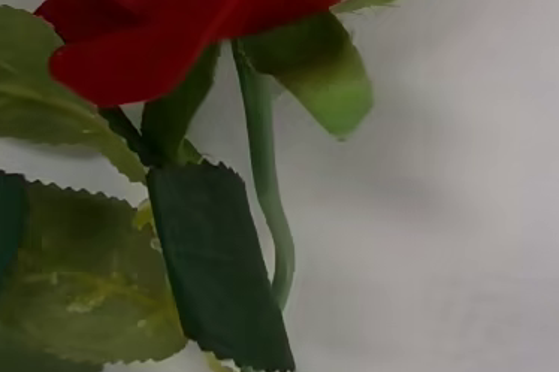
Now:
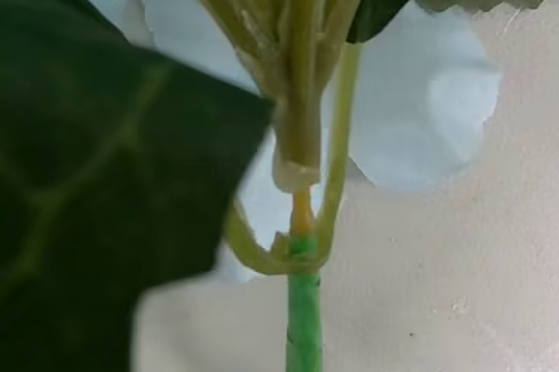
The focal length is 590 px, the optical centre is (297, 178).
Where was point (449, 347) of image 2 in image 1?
out of view
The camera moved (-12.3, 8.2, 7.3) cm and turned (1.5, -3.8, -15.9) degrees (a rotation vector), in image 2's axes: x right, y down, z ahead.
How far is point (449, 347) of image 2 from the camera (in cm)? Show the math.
Match in image 1: out of view, so can't triangulate
Depth ≈ 10.3 cm
